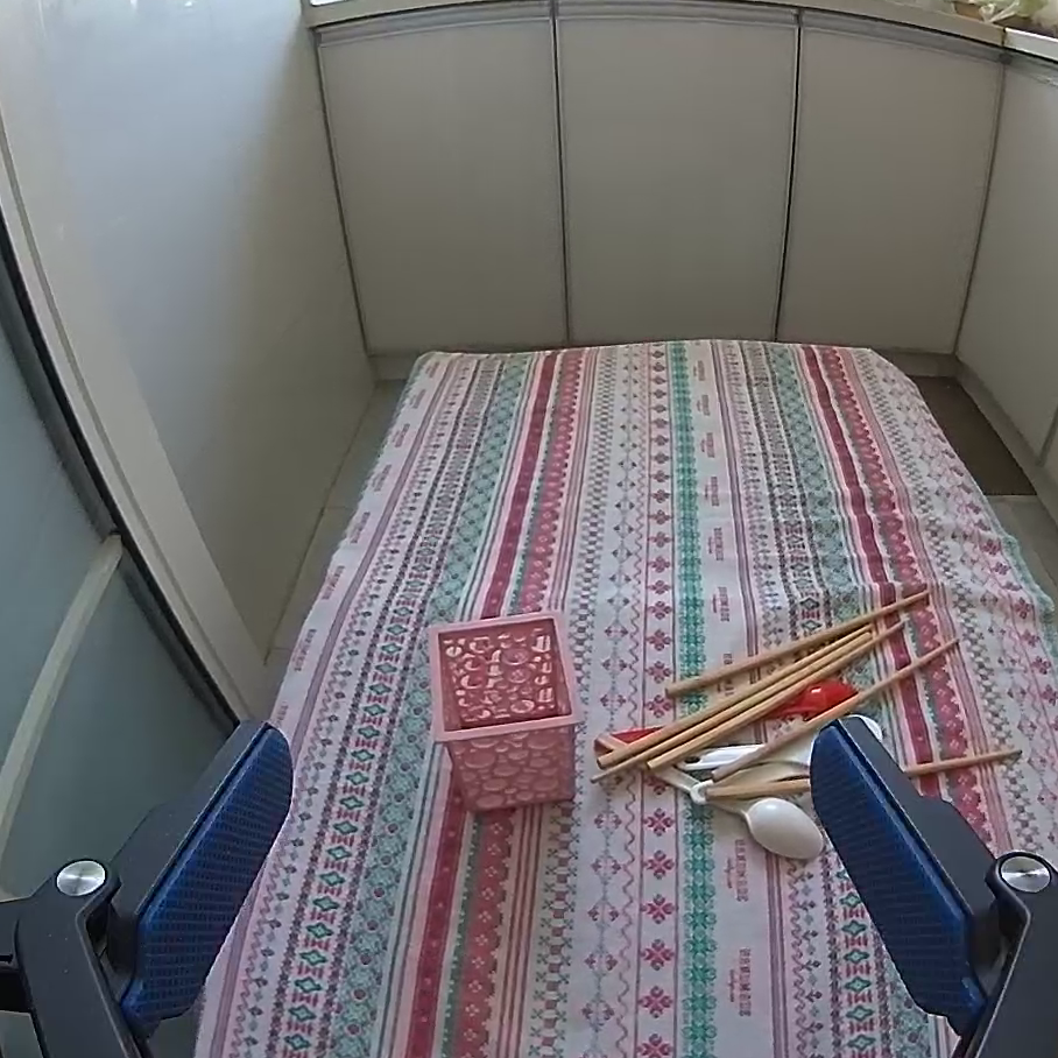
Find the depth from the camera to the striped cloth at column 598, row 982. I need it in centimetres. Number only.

33.9

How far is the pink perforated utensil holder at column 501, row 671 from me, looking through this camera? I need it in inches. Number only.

16.5

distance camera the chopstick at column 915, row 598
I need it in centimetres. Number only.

52.5

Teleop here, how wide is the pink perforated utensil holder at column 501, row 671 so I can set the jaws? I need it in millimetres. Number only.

78

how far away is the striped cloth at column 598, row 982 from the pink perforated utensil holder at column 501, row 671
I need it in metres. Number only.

0.192

